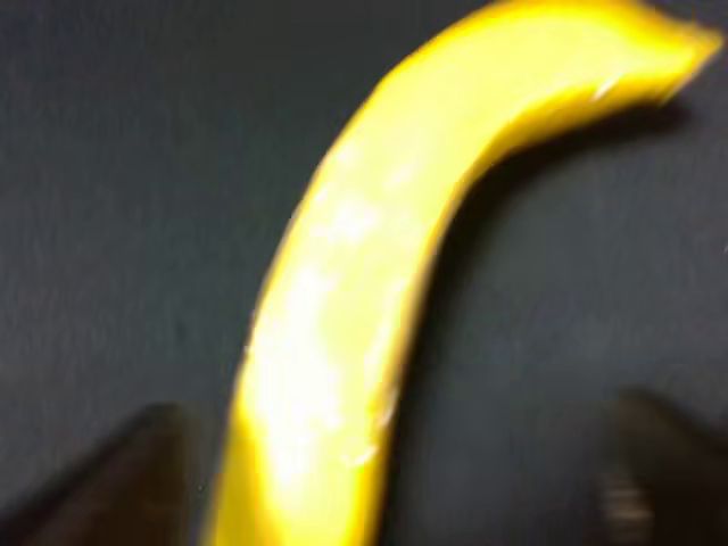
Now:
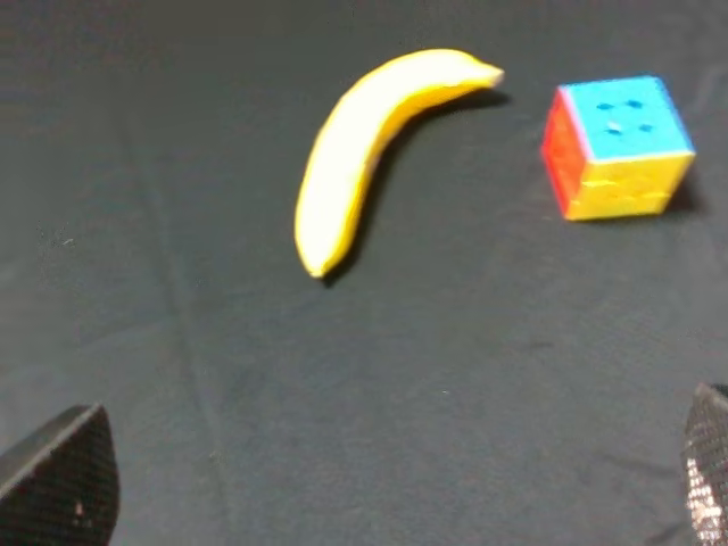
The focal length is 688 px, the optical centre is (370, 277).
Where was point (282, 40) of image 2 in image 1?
out of view
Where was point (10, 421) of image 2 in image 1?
out of view
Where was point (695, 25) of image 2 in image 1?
out of view
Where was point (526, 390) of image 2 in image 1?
out of view
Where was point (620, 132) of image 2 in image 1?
out of view
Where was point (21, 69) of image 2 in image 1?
out of view
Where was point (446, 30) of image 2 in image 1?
out of view
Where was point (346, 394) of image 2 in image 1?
out of view
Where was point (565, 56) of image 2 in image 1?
out of view
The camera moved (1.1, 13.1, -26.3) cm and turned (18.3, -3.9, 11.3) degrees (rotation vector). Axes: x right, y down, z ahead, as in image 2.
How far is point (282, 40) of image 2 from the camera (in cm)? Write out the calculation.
Same point in image 1: out of view, so can't triangulate
Depth by eye: about 48.5 cm
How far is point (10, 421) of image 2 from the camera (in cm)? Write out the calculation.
Same point in image 1: out of view, so can't triangulate
Depth by eye: about 34.9 cm
